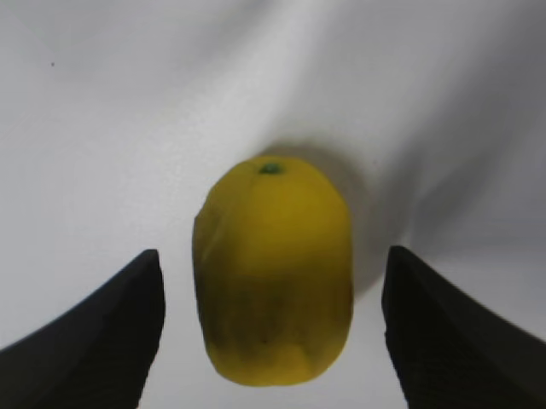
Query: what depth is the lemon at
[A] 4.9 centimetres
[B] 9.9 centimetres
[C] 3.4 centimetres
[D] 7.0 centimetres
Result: [B] 9.9 centimetres
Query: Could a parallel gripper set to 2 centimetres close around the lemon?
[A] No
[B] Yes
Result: [A] No
